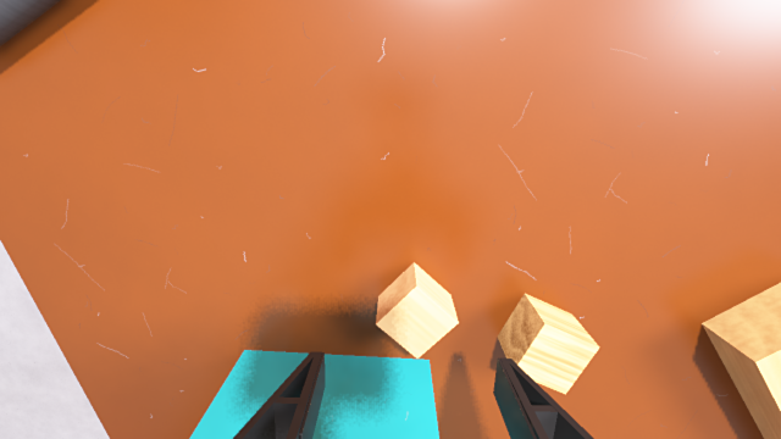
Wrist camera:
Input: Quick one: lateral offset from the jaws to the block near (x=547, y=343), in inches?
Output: Roughly 2.2 in right for the block near (x=547, y=343).
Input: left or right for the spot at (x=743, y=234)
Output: I'm going with right.
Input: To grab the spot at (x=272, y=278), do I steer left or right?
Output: Left, I think.
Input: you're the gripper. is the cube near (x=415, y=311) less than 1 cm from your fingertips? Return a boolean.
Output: false
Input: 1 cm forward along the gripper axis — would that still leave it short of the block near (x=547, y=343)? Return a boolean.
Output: true
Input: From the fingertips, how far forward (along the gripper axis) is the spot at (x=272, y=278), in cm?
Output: Roughly 4.9 cm ahead of the tips.
